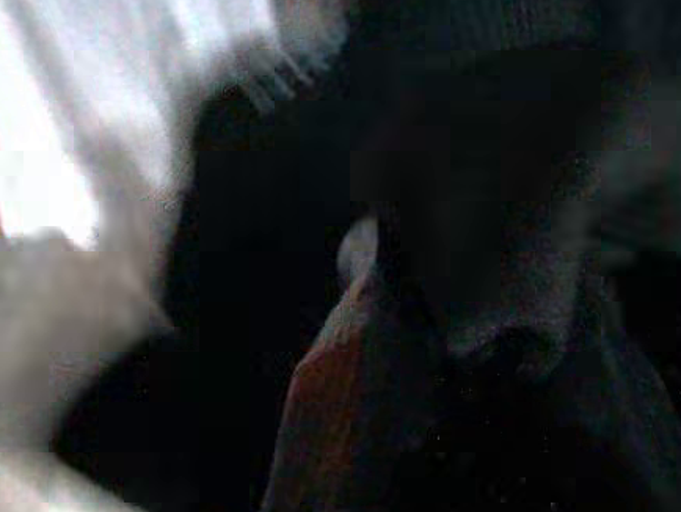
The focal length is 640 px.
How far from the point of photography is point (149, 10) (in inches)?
27.63

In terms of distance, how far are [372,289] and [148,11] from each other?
728mm

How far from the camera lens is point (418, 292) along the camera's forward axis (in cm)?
6.0

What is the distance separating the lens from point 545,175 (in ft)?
0.19

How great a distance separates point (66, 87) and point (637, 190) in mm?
733

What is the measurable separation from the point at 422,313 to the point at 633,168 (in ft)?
0.09

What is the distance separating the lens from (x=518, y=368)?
56 millimetres

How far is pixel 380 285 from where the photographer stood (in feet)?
0.20

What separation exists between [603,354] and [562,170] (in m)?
0.02

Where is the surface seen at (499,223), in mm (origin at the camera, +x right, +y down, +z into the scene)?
(15, -3, 58)

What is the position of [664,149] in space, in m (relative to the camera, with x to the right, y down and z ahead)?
(0.034, -0.011, 0.063)

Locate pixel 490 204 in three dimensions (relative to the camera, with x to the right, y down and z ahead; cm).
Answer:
(1.4, -0.5, 5.9)

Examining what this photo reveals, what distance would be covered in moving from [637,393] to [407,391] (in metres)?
0.02

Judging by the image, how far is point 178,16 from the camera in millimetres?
728

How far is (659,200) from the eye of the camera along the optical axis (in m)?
0.06

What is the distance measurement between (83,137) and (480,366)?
774 millimetres

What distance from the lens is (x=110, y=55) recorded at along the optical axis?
27.67 inches

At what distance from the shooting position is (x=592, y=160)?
0.191ft
